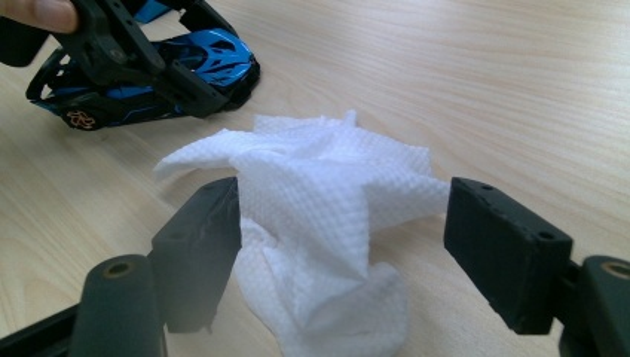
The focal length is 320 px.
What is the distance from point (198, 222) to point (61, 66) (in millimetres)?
229

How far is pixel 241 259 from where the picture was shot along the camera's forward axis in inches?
6.09

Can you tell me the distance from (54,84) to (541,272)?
11.09 inches

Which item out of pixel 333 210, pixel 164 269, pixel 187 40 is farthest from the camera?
pixel 187 40

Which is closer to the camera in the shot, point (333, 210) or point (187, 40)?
point (333, 210)

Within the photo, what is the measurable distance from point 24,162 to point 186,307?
235 mm

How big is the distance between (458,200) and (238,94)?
17.3cm

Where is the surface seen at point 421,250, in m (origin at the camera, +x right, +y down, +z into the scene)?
(0.049, 0.033, 0.147)

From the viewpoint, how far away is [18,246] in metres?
0.181

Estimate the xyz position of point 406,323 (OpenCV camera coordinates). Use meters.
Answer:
(0.037, 0.058, 0.129)

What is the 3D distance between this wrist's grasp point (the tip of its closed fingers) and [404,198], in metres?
0.025

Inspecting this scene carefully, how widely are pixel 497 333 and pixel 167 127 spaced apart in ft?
0.717

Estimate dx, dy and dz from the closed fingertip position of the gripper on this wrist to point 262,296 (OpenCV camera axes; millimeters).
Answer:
(-32, 44, 31)

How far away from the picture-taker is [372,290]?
12.2 centimetres

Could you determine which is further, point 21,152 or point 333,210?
point 21,152

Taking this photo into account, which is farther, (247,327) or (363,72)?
(363,72)

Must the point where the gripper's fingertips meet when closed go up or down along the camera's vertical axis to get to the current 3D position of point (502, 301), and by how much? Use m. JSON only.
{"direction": "down", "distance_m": 0.019}

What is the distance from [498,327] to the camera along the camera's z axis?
12.5 centimetres

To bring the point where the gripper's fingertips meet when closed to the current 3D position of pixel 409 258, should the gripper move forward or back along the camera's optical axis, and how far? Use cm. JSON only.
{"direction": "forward", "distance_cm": 3.4}

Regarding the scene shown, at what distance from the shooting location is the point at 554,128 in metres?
0.174

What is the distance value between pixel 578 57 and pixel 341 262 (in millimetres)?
216

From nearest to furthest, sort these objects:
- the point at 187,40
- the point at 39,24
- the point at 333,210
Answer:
1. the point at 333,210
2. the point at 39,24
3. the point at 187,40

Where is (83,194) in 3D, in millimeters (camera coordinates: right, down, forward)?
(-141, 9, 196)

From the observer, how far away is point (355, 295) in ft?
0.367

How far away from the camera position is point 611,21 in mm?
218

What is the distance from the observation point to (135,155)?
209mm

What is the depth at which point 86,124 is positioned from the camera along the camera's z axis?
22.3cm
